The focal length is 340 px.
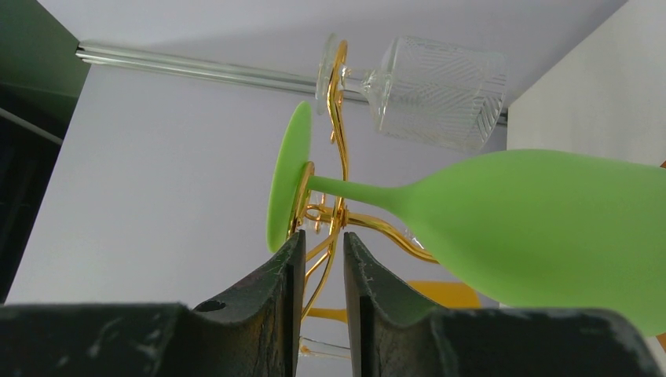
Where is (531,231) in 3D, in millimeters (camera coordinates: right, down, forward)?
(77, 16, 132)

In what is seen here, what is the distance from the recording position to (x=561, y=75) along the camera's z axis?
1.741ft

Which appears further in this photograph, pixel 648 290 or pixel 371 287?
pixel 648 290

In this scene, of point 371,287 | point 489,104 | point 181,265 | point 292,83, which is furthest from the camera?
point 292,83

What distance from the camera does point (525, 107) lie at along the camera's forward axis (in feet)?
2.044

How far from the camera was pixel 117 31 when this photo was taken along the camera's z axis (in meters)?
0.683

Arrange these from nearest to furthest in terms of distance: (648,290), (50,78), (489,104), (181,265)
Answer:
(648,290)
(489,104)
(181,265)
(50,78)

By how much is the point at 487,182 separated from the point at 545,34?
1.684 ft

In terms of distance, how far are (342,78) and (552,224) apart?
0.502 feet

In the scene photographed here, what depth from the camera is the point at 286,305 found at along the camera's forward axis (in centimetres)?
9.2

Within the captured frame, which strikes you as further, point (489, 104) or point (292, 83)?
point (292, 83)

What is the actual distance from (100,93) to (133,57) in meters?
0.110

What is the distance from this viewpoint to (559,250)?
0.130 meters

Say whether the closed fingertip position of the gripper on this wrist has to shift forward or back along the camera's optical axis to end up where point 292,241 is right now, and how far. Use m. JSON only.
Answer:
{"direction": "back", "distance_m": 0.024}

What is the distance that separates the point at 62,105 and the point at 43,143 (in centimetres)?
56.5

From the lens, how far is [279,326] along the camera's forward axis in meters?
0.082

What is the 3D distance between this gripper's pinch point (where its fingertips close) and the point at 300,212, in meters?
0.017

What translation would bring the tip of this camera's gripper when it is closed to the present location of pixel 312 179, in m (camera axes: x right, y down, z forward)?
(-0.006, -0.026, 0.014)

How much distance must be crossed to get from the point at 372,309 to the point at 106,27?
838 millimetres

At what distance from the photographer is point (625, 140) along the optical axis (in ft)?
1.265

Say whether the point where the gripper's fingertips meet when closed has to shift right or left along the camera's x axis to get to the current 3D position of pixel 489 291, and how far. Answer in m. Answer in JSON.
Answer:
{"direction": "right", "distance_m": 0.074}

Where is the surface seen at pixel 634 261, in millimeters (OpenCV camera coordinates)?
(113, 26, 126)

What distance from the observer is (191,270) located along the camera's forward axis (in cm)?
66.4

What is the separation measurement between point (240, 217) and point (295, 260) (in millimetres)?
604

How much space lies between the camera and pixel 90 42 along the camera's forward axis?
732mm

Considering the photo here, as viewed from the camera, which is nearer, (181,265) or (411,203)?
(411,203)

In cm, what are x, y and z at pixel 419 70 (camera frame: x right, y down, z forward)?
(5.4, -7.5, 21.0)
